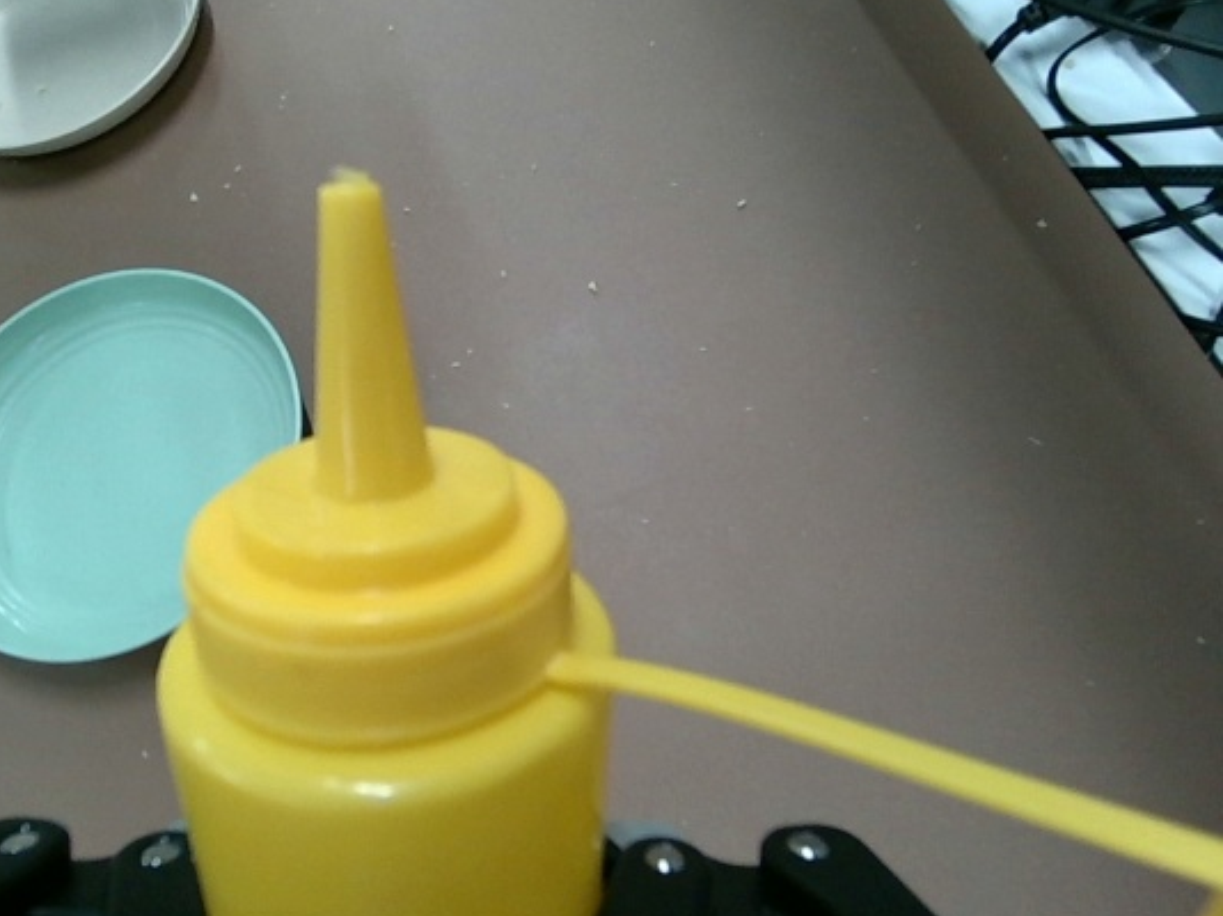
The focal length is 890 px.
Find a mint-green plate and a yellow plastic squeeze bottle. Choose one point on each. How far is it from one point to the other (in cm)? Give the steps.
Mint-green plate: at (74, 447), depth ~ 44.4 cm
Yellow plastic squeeze bottle: at (390, 779), depth ~ 8.3 cm
Gap across the image ~ 20.5 cm
Depth gap = 44.4 - 8.3 = 36.1 cm
Straight-line distance = sqrt(gap across the image**2 + depth gap**2) = sqrt(20.5**2 + 36.1**2) = 41.5 cm
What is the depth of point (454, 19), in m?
0.521
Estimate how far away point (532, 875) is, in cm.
9.3
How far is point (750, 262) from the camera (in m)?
0.434
